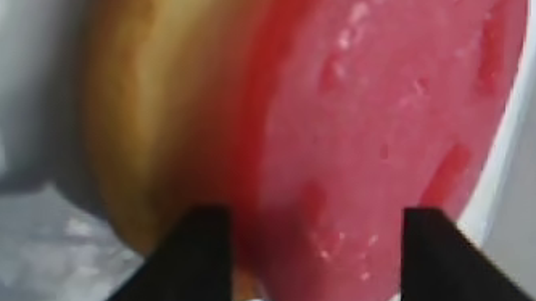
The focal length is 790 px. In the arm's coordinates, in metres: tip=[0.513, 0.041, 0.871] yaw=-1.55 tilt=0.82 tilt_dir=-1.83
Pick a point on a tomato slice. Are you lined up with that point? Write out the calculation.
Tomato slice: pixel (388, 87)
Spot straight below the gripper: (297, 246)
Gap right in the image ≈ 0.021 m
Gap up in the image ≈ 0.019 m
Image right, in the arm's axes = (cos(yaw), sin(yaw)) = (cos(-1.55), sin(-1.55)) = (0.021, -1.000)
Image up, in the arm's axes = (-sin(yaw), cos(yaw)) = (1.000, 0.021)
Move = gap right × image right + gap up × image up = 0.021 × (0.021, -1.000) + 0.019 × (1.000, 0.021) = (0.019, -0.021) m
Target = tip + move = (0.513, 0.041) + (0.019, -0.021) = (0.532, 0.020) m
Distance to move = √(0.019² + (-0.021)²) = 0.028 m
Lined up (within 0.02 m)? 0.028 ≥ 0.02, so no
